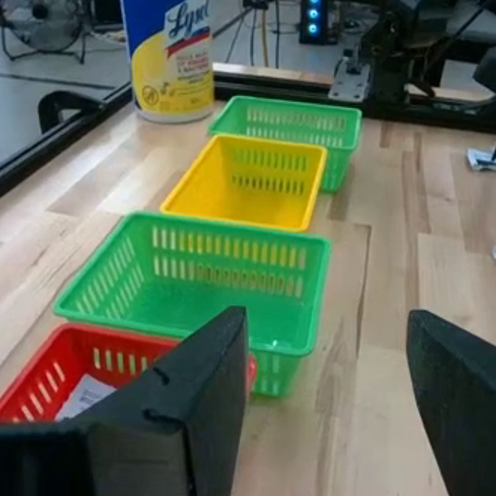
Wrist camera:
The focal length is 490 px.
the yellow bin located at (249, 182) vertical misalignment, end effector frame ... Down: 5.5 cm.
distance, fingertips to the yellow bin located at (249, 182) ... 40.1 cm.
